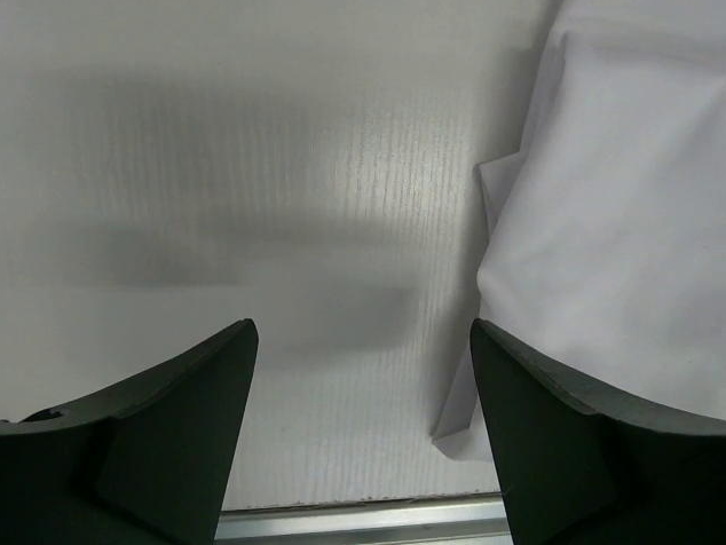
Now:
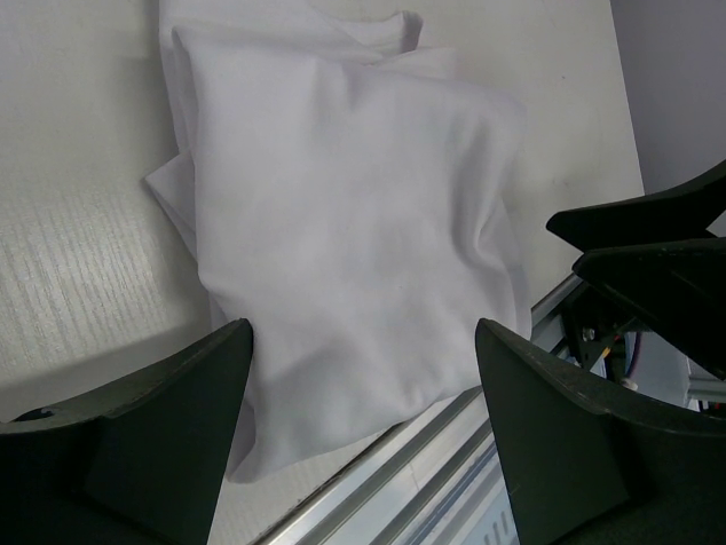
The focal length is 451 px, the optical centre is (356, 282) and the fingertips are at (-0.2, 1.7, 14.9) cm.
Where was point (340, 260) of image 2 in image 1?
[629, 308]
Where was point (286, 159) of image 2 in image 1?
[622, 189]
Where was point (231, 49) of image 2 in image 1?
[618, 63]
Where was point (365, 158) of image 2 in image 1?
[722, 209]
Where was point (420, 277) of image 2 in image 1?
[720, 363]
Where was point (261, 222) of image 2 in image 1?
[563, 244]
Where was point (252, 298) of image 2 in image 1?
[519, 313]
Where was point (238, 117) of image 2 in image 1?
[591, 135]
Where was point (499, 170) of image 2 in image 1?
out of view
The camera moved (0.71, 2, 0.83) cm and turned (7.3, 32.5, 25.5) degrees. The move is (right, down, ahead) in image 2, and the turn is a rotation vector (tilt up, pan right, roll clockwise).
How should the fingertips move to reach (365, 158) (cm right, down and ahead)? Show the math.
Same point in image 1: (722, 209)
Lens distortion: too large to triangulate
Depth by eye ≈ 20.9 cm
Right of the camera = (x - centre x) * depth / focal length = (365 - 356) * 20.9 / 451 = 0.4 cm
Down from the camera = (y - centre y) * depth / focal length = (158 - 282) * 20.9 / 451 = -5.7 cm
From the fingertips = (right, down, depth) - fingertips = (0.4, -5.7, 20.9) - (-0.2, 1.7, 14.9) = (0.6, -7.4, 6.0) cm
Between the fingers? no
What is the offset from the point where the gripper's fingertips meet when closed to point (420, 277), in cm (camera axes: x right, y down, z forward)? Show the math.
Same point in image 1: (720, 363)
Lens distortion: too large to triangulate
Depth by eye ≈ 22.6 cm
Right of the camera = (x - centre x) * depth / focal length = (420 - 356) * 22.6 / 451 = 3.2 cm
Down from the camera = (y - centre y) * depth / focal length = (277 - 282) * 22.6 / 451 = -0.3 cm
From the fingertips = (right, down, depth) - fingertips = (3.2, -0.3, 22.6) - (-0.2, 1.7, 14.9) = (3.4, -2.0, 7.7) cm
Between the fingers? no
